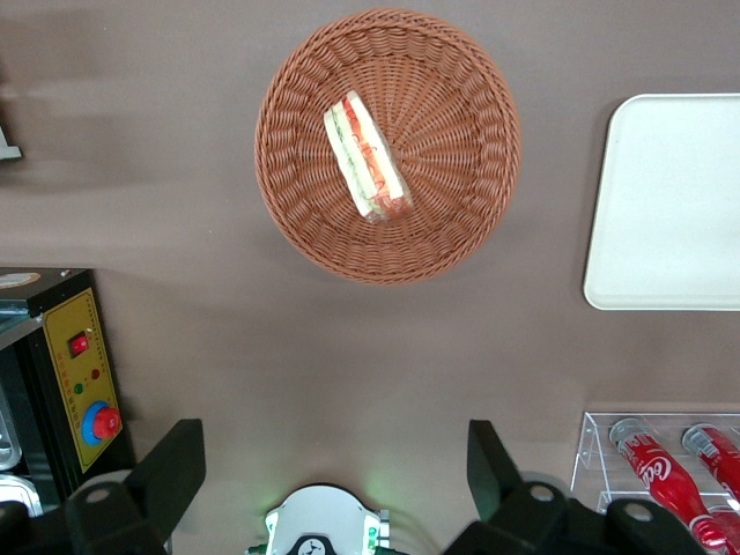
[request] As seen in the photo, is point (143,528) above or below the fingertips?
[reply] below
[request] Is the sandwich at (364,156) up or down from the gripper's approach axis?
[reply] up
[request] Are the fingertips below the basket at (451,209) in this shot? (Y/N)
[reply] Y
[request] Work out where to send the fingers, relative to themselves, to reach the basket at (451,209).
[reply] 11.1 centimetres to the right, 7.7 centimetres up, 40.5 centimetres forward
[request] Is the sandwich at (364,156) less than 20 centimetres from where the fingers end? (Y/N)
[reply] N
